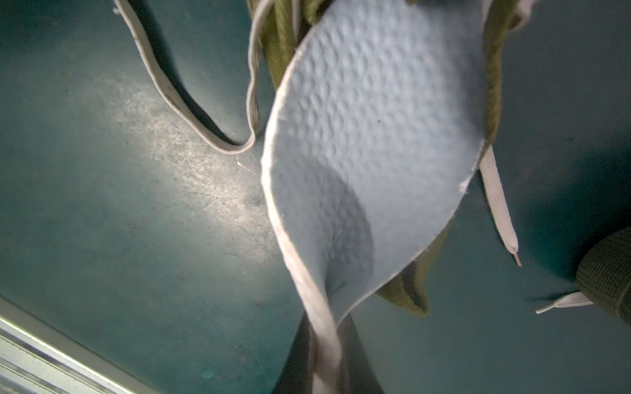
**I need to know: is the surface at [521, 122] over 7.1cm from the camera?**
yes

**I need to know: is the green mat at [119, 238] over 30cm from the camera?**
no

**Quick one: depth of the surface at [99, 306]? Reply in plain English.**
The range from the camera to the surface at [99, 306] is 18cm.

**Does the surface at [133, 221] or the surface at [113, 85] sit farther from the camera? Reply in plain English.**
Depth comparison of the surface at [133, 221] and the surface at [113, 85]: the farther is the surface at [133, 221].

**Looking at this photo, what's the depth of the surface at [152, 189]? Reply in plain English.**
The image puts the surface at [152, 189] at a depth of 15cm.

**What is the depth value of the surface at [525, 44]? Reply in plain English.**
From the look of it, the surface at [525, 44] is 14cm from the camera.

